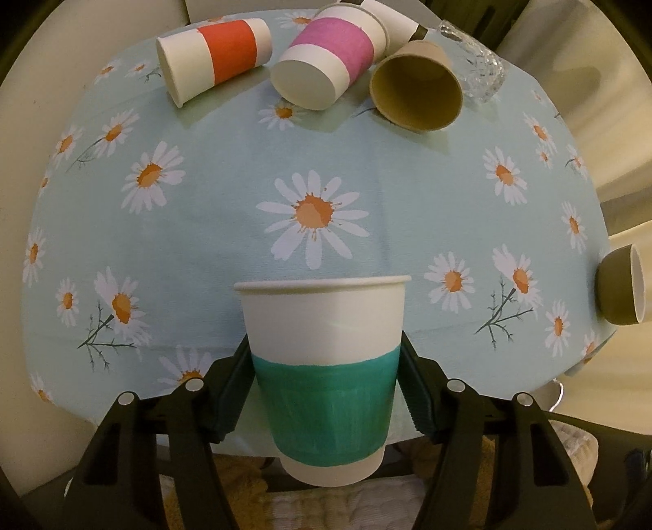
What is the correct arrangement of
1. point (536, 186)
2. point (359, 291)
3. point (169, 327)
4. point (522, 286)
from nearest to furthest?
point (359, 291) → point (169, 327) → point (522, 286) → point (536, 186)

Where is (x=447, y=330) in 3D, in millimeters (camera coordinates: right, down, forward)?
(78, 37, 150)

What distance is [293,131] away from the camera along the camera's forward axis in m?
0.163

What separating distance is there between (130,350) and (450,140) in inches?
11.74

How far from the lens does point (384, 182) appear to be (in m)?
0.163

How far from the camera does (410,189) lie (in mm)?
164

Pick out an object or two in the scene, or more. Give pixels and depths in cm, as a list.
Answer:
- daisy-print tablecloth (228, 183): 15.2 cm
- green-banded paper cup (323, 367): 7.5 cm

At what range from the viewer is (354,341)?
7.6cm

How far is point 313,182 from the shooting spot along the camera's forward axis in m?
0.158

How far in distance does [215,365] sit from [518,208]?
0.829 ft

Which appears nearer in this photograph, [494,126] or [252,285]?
[252,285]

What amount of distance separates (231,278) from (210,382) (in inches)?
3.01

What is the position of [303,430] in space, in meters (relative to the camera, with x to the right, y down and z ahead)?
(-0.009, 0.057, 0.078)

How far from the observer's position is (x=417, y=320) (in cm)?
14.9

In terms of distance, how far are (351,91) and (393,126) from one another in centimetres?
5.1

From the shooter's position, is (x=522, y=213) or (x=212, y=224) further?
(x=522, y=213)

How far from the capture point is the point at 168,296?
0.136 metres

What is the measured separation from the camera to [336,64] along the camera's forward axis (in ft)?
0.410
